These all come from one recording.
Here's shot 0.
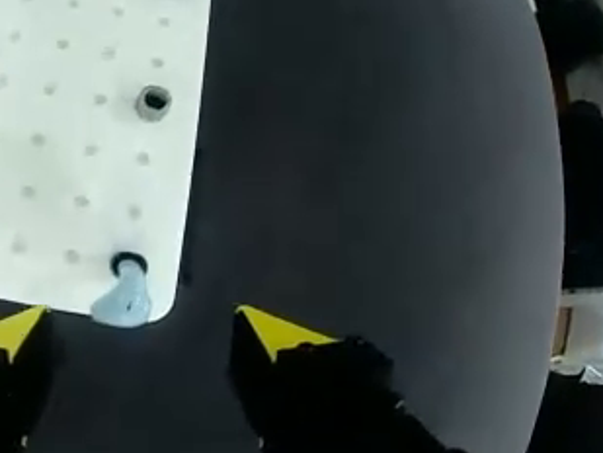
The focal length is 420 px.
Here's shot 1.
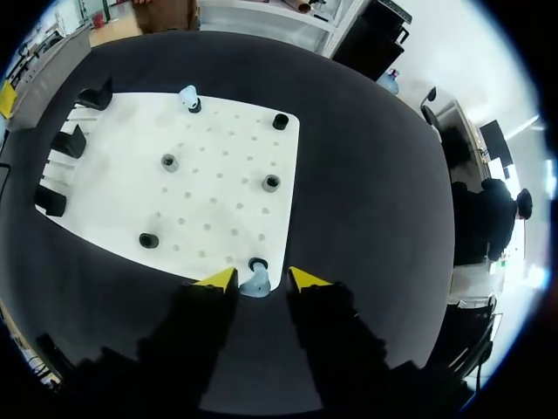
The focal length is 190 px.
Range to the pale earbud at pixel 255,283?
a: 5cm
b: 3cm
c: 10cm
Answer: c
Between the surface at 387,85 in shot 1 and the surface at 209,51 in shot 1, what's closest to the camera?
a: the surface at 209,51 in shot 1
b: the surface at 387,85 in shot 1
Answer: a
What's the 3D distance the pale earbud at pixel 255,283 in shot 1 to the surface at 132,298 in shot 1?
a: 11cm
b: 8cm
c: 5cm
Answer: a
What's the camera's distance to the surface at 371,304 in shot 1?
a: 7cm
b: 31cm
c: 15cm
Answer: c
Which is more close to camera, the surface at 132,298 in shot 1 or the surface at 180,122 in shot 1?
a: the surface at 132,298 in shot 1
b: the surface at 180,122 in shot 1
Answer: a
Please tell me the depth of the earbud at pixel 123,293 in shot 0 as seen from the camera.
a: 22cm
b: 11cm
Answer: b
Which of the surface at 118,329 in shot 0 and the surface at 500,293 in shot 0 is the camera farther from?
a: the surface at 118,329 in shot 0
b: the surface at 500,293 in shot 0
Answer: b
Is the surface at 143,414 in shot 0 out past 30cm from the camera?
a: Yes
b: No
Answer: b
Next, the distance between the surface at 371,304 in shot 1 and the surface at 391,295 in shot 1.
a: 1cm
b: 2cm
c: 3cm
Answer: c
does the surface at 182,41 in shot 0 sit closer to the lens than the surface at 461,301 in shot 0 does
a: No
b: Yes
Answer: b
